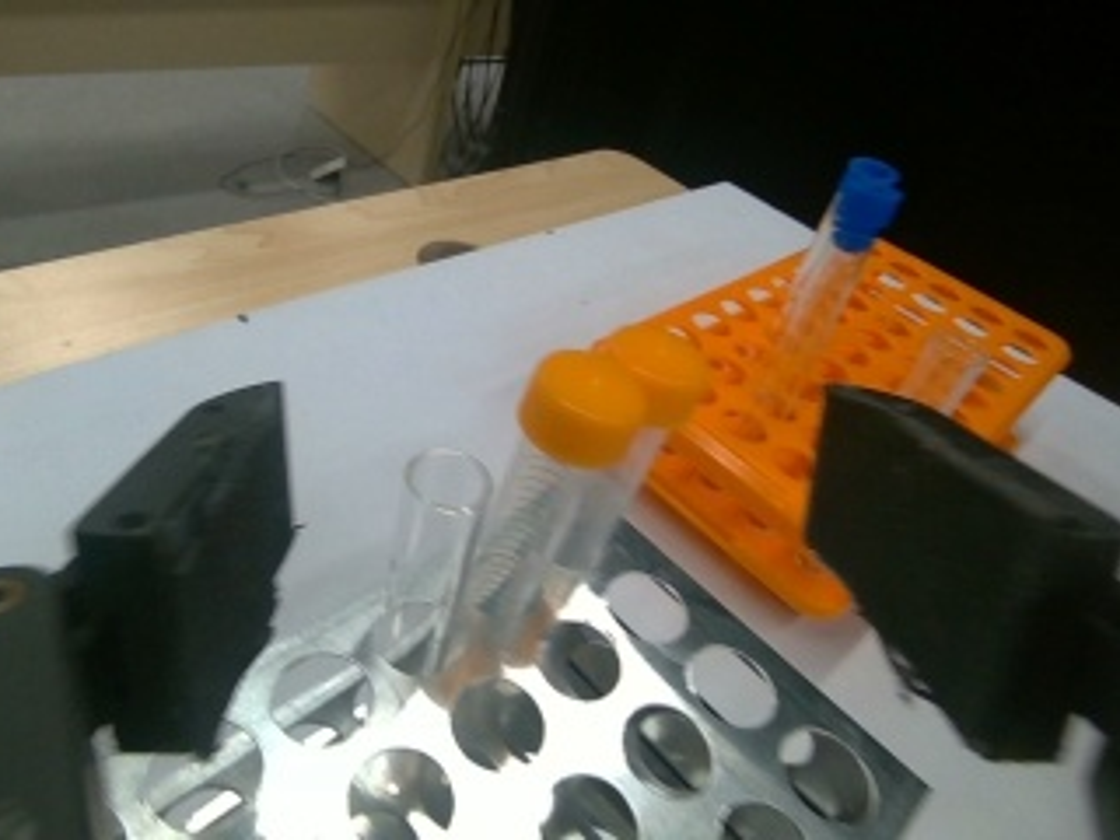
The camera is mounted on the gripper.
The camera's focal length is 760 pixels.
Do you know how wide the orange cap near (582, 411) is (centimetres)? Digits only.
1.9
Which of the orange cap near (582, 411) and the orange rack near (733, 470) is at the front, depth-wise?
orange cap
